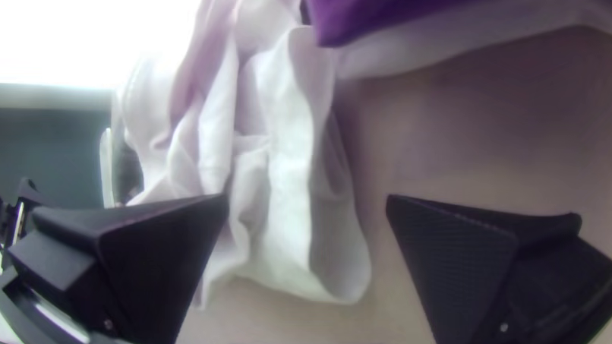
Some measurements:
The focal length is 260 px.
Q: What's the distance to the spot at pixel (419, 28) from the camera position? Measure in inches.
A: about 3.0 inches
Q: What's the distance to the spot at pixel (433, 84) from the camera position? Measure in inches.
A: about 4.0 inches
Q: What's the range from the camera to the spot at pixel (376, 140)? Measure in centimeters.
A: about 12.5 centimeters
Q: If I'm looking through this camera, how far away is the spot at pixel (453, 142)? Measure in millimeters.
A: about 101 millimeters
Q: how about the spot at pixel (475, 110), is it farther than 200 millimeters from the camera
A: no
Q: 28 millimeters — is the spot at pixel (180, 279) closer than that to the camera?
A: no
